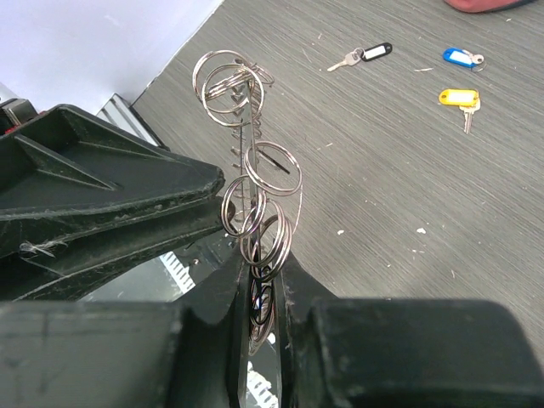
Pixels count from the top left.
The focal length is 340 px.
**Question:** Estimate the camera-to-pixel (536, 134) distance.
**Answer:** 41.5 centimeters.

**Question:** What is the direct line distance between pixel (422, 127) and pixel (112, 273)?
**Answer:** 46.4 centimeters.

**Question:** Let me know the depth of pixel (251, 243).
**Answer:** 12.4 centimeters.

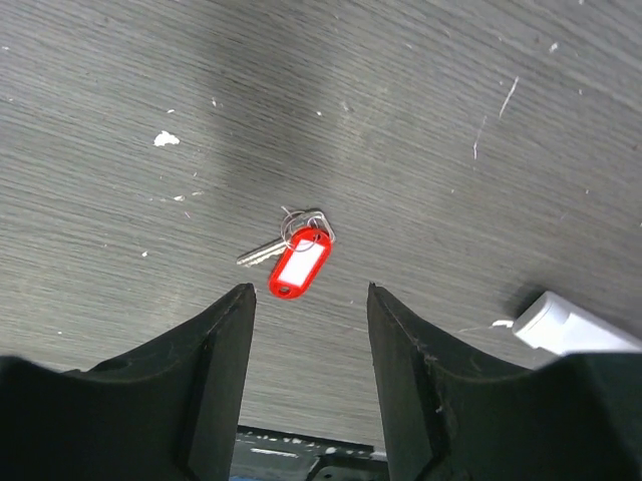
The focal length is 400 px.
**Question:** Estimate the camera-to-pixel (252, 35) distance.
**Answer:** 15.2 centimeters.

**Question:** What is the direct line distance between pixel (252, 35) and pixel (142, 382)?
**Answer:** 14.0 centimeters.

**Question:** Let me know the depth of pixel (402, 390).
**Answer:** 8.8 centimeters.

